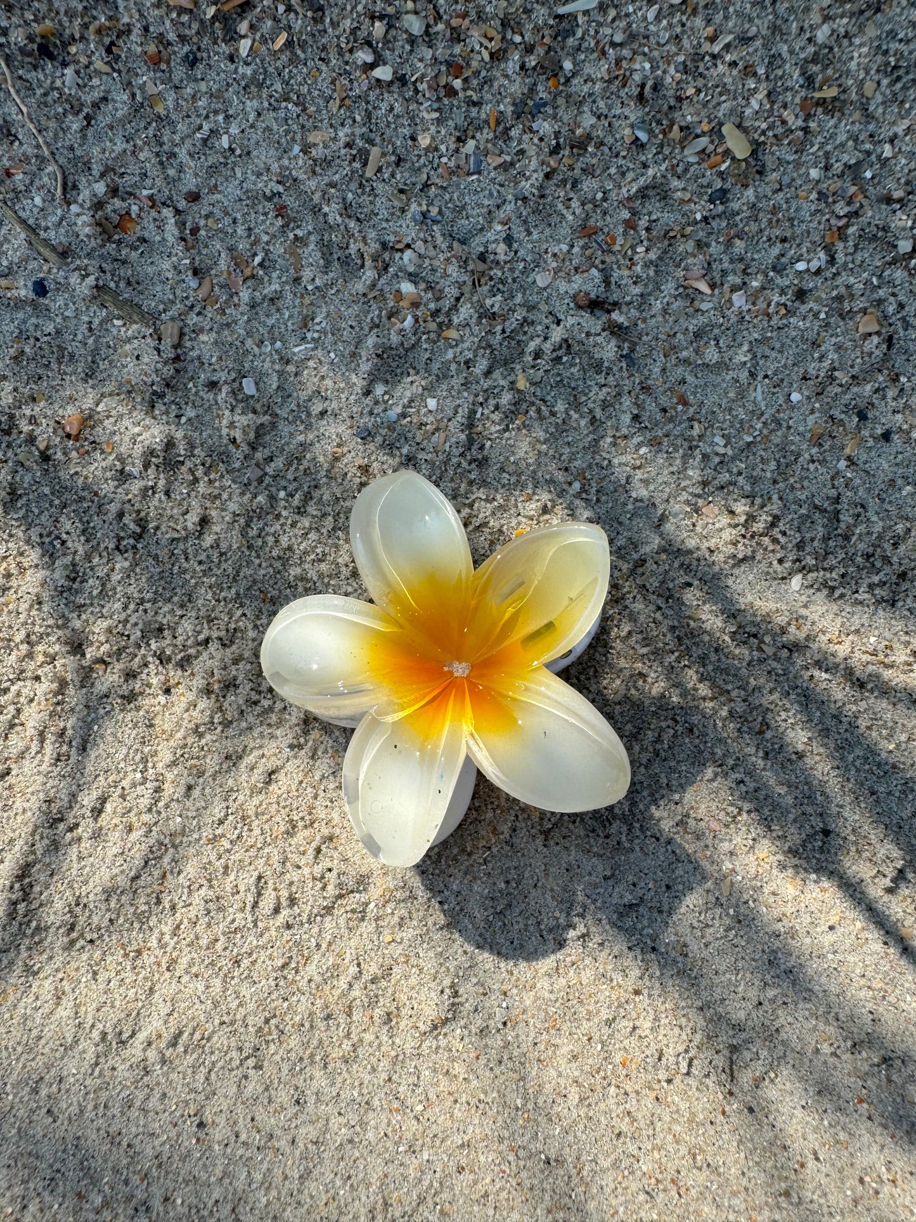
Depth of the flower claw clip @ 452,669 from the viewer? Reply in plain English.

193 mm.

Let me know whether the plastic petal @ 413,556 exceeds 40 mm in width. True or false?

False

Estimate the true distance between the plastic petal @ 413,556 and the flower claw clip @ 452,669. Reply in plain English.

Best guess: 24 mm.

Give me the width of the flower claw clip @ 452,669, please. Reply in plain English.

My estimate is 71 mm.

